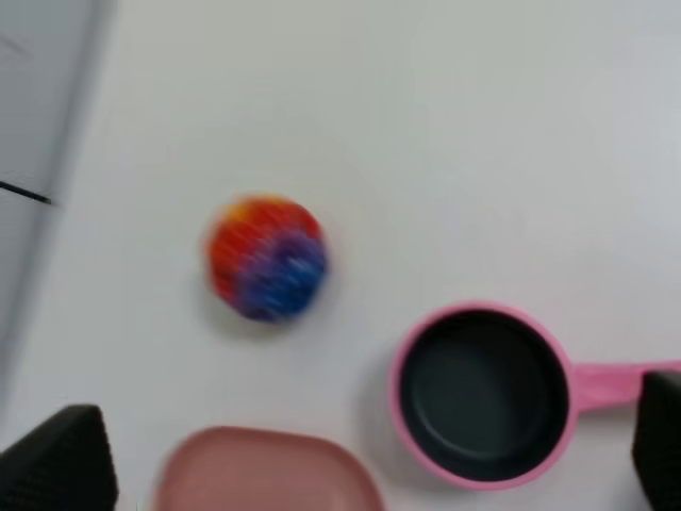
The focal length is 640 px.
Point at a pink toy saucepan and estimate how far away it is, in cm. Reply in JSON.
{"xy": [487, 393], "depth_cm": 34.3}
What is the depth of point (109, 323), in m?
0.398
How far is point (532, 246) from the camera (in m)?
0.357
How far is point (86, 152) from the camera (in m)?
0.417
